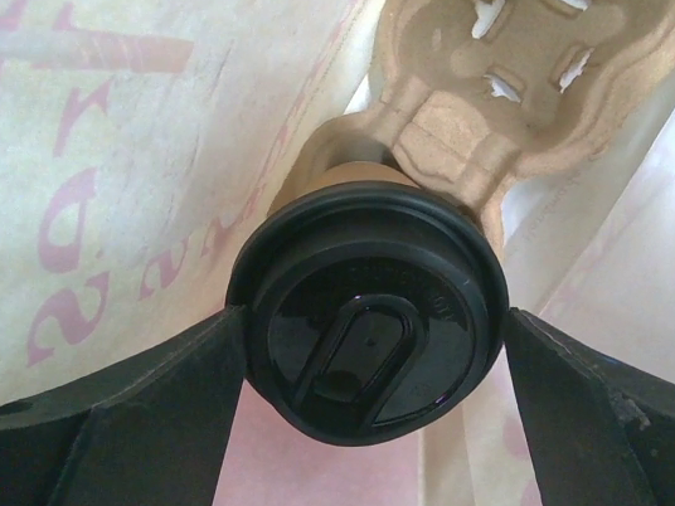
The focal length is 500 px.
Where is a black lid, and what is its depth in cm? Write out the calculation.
Location: (373, 287)
Edge pixels: (247, 343), (503, 274)
Span in pixels = √((503 − 247)² + (343 − 274)²) = 265 px
Actual span ≈ 7.7 cm
Depth = focal length × actual span ÷ span in pixels = 500 × 7.7 ÷ 265 = 14.5 cm
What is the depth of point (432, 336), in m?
0.143
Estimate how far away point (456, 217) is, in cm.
14.4
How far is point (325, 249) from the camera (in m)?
0.129
